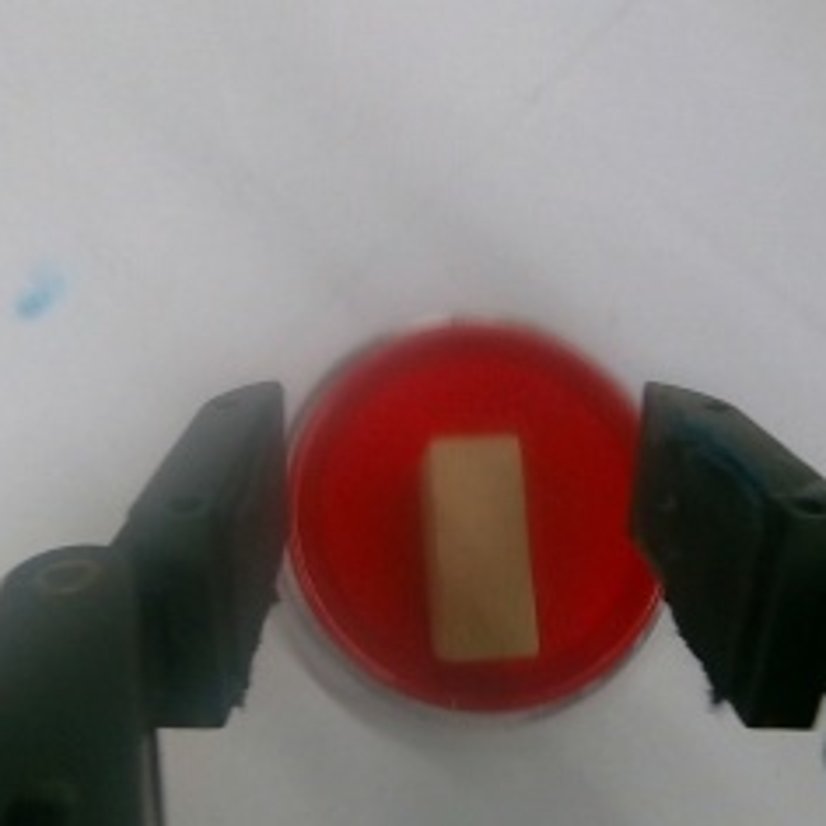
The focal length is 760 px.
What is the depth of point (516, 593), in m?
0.121
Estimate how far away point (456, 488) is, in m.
0.124
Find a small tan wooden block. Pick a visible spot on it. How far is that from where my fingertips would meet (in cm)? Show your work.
Where the fingertips would meet: at (461, 464), depth ≈ 11.2 cm
Small tan wooden block: at (481, 544), depth ≈ 12.2 cm
Forward = object depth − fingertip depth = 12.2 − 11.2 = 1.0 cm
Right of the fingertips ≈ 0.4 cm
Down from the fingertips ≈ 1.4 cm
Distance = √(forward² + right² + down²) = √(1.0² + 0.4² + 1.4²) = 1.8 cm
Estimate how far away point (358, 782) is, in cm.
14.8
